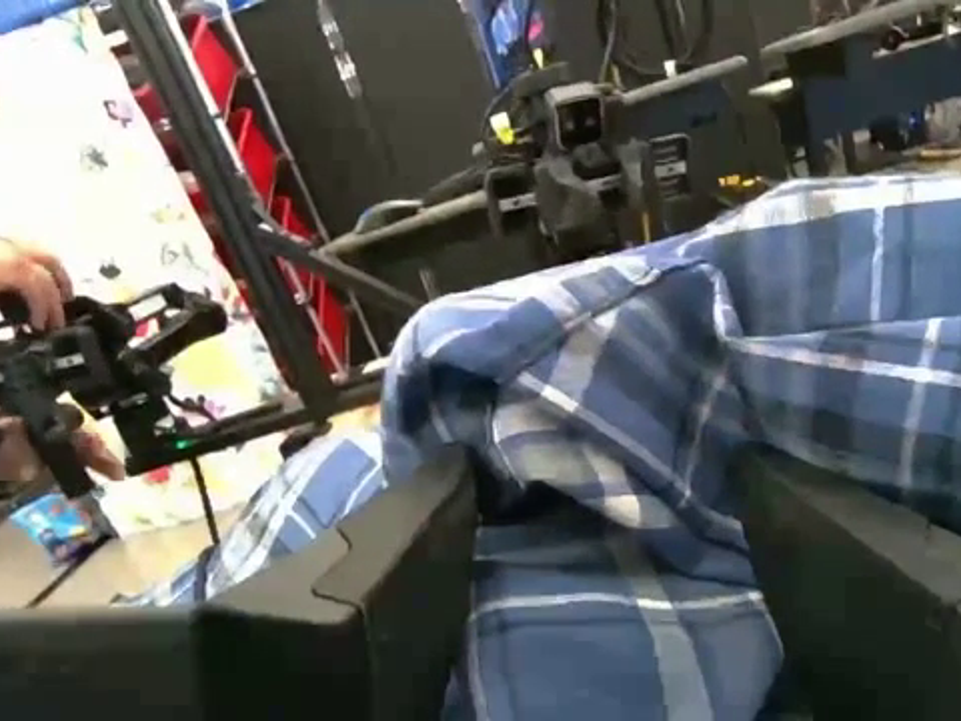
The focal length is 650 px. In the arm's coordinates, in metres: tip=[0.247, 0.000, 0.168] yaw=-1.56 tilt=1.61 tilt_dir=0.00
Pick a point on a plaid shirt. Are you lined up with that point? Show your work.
Plaid shirt: pixel (605, 541)
Spot straight below the gripper: (612, 469)
Gap right in the picture ≈ -0.004 m
Gap up in the picture ≈ -0.009 m
Picture right, in the arm's axes = (cos(yaw), sin(yaw)) = (cos(-1.56), sin(-1.56)) = (0.011, -1.000)
Picture up, in the arm's axes = (-sin(yaw), cos(yaw)) = (1.000, 0.011)
Move = gap right × picture right + gap up × picture up = -0.004 × (0.011, -1.000) + (-0.009) × (1.000, 0.011) = (-0.009, 0.004) m
Goal = tip + move = (0.247, 0.000) + (-0.009, 0.004) = (0.238, 0.004) m
Length of the move = √((-0.009)² + 0.004²) = 0.010 m
Lined up (within 0.02 m)? 0.010 < 0.02, so yes
